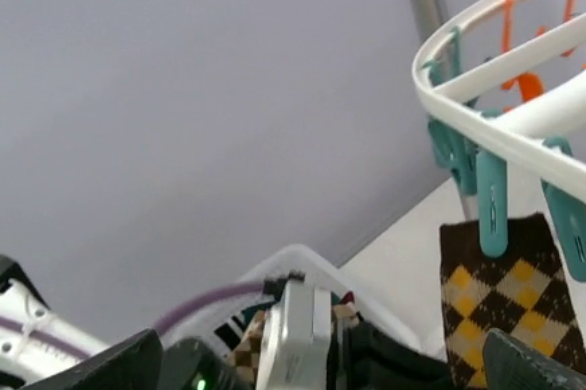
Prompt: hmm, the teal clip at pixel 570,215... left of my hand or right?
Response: right

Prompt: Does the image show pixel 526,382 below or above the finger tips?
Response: below

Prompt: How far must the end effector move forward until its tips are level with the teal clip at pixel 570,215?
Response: approximately 0.101 m

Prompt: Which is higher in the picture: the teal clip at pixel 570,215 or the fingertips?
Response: the teal clip at pixel 570,215

